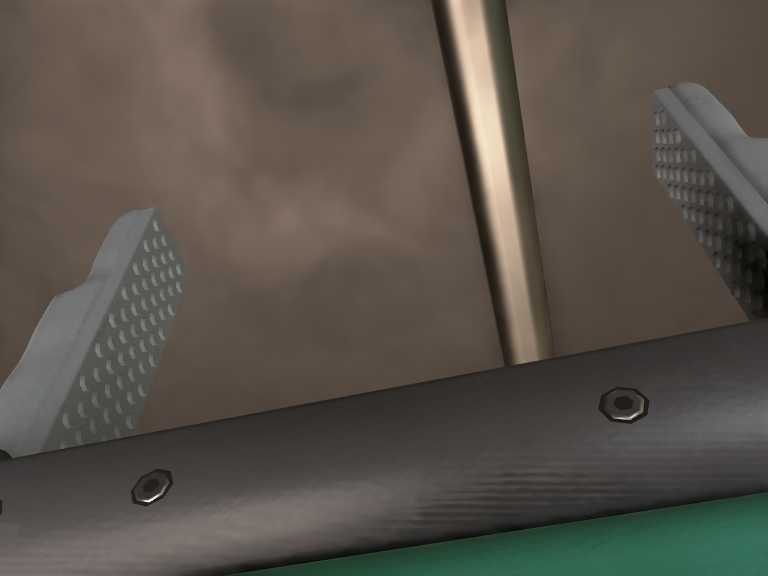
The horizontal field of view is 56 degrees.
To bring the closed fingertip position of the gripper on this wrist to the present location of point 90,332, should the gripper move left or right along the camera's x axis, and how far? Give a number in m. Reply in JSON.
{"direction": "left", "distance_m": 0.057}

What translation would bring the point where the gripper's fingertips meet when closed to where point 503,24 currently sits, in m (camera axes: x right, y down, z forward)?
(0.029, -0.050, 0.033)

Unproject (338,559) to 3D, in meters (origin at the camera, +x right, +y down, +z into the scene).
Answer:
(-0.004, 0.025, 0.066)

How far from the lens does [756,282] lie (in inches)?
4.36

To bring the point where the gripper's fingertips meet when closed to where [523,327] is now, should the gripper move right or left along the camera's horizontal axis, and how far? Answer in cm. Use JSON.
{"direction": "right", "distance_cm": 4.6}

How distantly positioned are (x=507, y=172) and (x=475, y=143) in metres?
0.01

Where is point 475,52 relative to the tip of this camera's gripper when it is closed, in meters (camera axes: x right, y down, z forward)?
(0.021, -0.042, 0.035)

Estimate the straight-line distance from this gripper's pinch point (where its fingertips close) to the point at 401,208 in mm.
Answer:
85

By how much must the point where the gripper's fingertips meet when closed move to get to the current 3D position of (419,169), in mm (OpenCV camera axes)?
(8, -17, 76)

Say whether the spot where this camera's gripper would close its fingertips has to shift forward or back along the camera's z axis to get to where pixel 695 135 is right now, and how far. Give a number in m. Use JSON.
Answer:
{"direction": "back", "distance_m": 0.032}

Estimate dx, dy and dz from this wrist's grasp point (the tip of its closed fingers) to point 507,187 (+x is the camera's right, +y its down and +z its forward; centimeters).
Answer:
(3.5, -0.9, 6.0)

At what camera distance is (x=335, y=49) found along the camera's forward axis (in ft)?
0.70

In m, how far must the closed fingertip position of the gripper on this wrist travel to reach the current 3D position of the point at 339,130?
0.07

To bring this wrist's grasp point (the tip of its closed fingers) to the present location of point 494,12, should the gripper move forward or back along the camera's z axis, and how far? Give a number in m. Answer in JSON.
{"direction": "forward", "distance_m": 0.029}

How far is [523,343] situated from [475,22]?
11.8 cm

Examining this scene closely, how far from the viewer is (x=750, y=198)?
11.3 centimetres

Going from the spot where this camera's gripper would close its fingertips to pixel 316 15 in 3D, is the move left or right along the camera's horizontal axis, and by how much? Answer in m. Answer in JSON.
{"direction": "left", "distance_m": 0.024}

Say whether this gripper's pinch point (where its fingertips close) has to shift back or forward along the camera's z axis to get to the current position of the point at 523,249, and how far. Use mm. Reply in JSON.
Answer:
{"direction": "forward", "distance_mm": 75}

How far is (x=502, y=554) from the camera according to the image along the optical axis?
61 millimetres
